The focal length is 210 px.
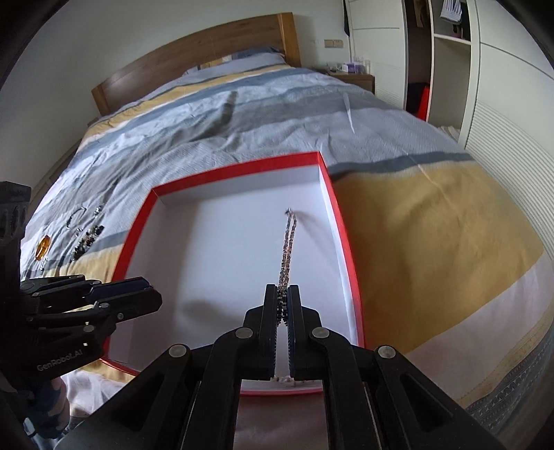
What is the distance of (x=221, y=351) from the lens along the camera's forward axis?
0.067 m

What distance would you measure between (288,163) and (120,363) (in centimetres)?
26.4

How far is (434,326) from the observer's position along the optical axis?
0.371ft

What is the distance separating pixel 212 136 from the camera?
1.196ft

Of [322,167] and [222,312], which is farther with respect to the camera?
[322,167]

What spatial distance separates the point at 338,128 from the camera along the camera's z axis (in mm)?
303

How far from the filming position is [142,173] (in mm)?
341

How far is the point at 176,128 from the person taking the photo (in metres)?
0.481

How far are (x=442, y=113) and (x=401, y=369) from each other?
1.492 m

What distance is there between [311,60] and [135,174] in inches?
70.49

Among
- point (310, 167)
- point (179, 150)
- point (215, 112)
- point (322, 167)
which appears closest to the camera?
point (322, 167)

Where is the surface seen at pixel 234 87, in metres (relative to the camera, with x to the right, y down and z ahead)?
(-0.207, -0.655, 0.759)

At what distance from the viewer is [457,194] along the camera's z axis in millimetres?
179

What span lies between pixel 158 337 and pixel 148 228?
128mm

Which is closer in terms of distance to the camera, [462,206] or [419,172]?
[462,206]

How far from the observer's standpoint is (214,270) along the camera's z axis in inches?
7.37

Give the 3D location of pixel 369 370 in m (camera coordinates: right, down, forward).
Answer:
(0.032, 0.049, 0.062)
